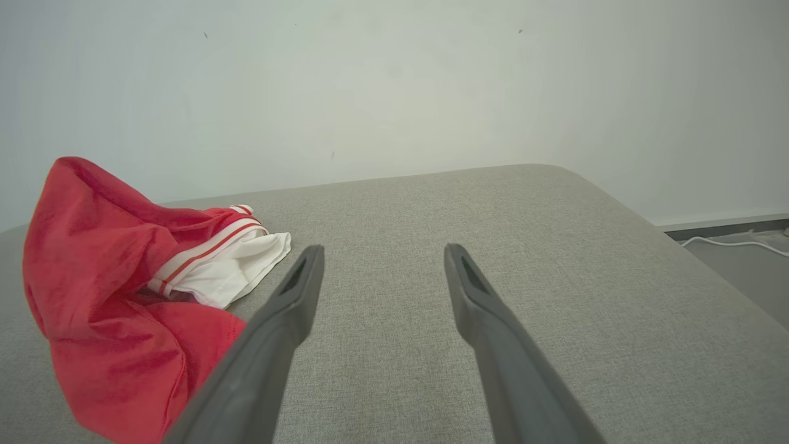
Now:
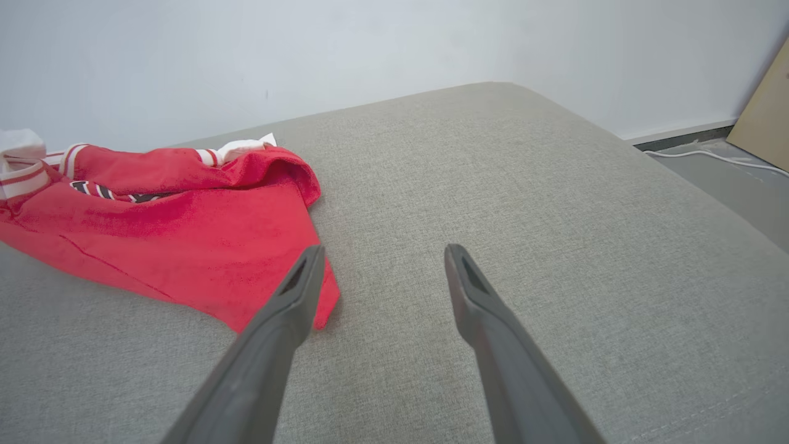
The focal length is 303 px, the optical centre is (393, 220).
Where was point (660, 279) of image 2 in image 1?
[707, 400]
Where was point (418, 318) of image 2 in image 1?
[468, 411]
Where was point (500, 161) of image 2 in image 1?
[548, 256]
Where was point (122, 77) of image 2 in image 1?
[212, 134]
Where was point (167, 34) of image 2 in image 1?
[257, 103]
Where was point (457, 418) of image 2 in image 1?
out of view
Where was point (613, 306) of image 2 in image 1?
[658, 423]
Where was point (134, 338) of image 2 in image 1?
hidden
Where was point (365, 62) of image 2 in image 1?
[421, 138]
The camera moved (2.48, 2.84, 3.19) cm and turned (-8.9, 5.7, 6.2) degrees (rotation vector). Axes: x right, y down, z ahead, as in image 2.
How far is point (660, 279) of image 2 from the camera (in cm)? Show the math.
Match in image 1: (707, 400)
Lens distortion: too large to triangulate
Depth by eye ≈ 20.2 cm
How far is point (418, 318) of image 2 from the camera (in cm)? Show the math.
Match in image 1: (468, 411)
Lens distortion: small
Without the rotation = (468, 411) rotated by (8.9, -5.7, -6.2) degrees = (448, 341)
Parallax in x = 448 - 418 = 30 px
Pixels from centre = 448 - 393 = 55 px
Depth = (focal length × move right - pixels from centre × move ahead) / parallax = (303 × 2.48 - 55 × 3.19) / 30 = (751.44 - 175.45) / 30 = 575.99 / 30 = 19.2 cm
